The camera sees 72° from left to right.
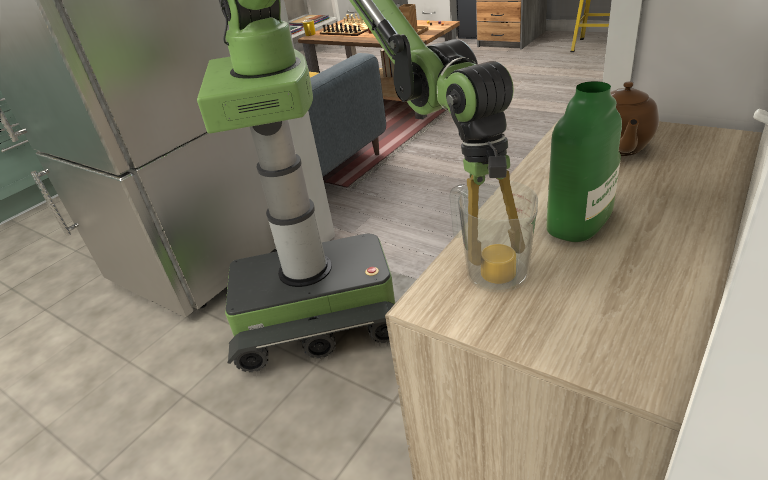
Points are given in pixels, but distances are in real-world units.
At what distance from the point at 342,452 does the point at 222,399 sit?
0.490 meters

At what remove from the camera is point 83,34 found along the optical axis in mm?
1547

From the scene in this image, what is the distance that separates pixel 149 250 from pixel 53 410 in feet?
2.107

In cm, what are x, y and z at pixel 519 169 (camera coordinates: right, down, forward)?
(30.0, -15.6, 116.7)

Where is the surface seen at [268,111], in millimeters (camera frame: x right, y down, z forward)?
(-307, -342, 1401)

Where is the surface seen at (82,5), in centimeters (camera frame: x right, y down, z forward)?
(-87.4, -68.0, 152.7)

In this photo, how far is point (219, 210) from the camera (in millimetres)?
2119

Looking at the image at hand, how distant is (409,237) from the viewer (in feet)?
8.012

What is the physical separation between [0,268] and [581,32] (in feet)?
14.759

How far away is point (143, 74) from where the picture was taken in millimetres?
1726

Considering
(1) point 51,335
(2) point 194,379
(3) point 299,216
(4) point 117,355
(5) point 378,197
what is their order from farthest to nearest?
(5) point 378,197 > (1) point 51,335 > (4) point 117,355 > (2) point 194,379 > (3) point 299,216

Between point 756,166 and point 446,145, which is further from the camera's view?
point 446,145

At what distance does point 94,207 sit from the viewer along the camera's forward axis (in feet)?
6.581

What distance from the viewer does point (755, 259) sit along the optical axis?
0.400 m

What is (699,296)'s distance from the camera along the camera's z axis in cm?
78.5

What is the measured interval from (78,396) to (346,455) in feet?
3.418

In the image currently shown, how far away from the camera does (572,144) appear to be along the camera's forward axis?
0.826 meters

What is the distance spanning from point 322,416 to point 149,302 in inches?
41.74

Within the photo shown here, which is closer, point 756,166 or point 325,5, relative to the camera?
point 756,166

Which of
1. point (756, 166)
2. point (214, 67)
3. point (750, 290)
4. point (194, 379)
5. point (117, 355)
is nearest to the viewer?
point (750, 290)

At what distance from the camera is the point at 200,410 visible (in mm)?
1769

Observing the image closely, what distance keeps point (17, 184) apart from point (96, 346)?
60.68 inches

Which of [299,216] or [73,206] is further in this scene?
[73,206]
